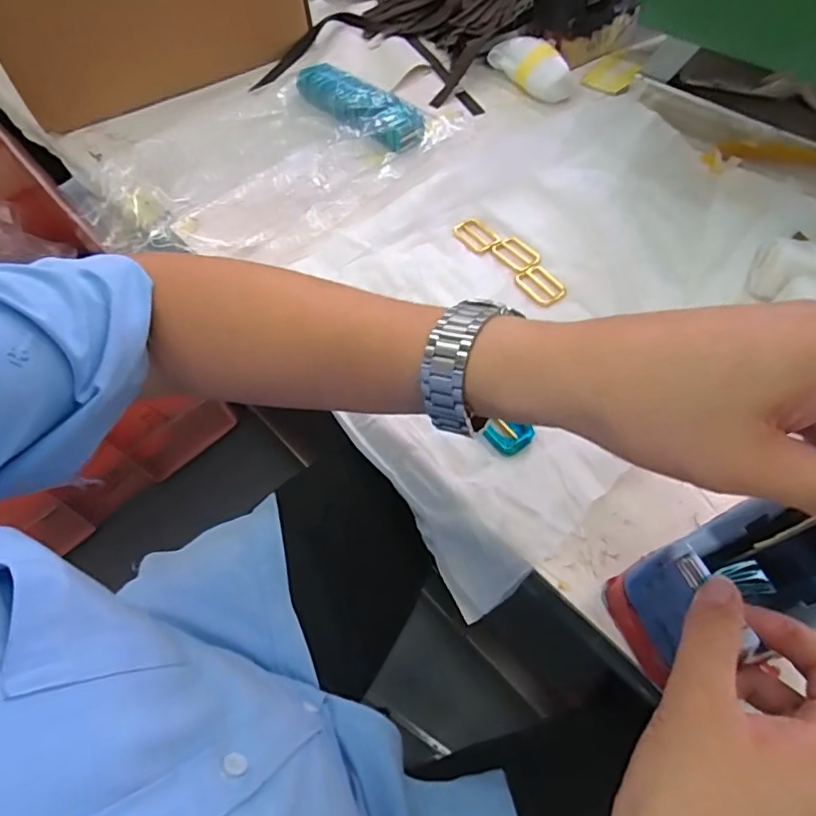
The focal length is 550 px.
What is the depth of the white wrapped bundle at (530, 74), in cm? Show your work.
Endpoints: (499, 43), (569, 98)
Real span ≈ 10.8 cm
Span in pixels = sqrt((569 - 499)^2 + (98 - 43)^2) = 89 px
Depth = focal length * real span / span in pixels = 550 * 10.8 / 89 = 66.7 cm
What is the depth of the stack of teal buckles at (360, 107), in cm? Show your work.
Endpoints: (300, 71), (422, 139)
Real span ≈ 16.3 cm
Span in pixels = sqrt((422 - 300)^2 + (139 - 71)^2) = 140 px
Depth = focal length * real span / span in pixels = 550 * 16.3 / 140 = 64.0 cm
